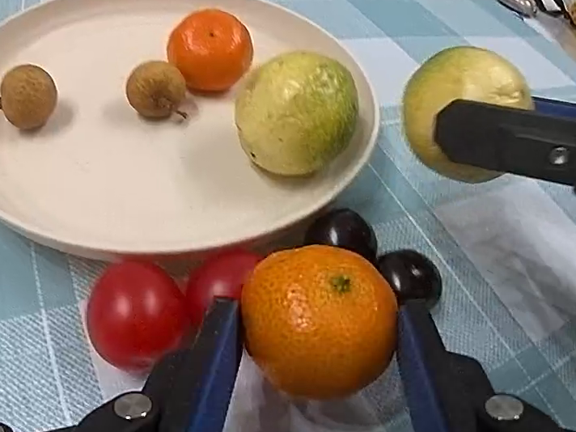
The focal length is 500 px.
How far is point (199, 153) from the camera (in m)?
0.208
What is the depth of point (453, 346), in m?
0.169
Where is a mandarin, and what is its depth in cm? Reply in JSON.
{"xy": [320, 309], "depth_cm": 11.1}
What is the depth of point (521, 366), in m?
0.168
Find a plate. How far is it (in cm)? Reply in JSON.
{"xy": [104, 181], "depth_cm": 18.5}
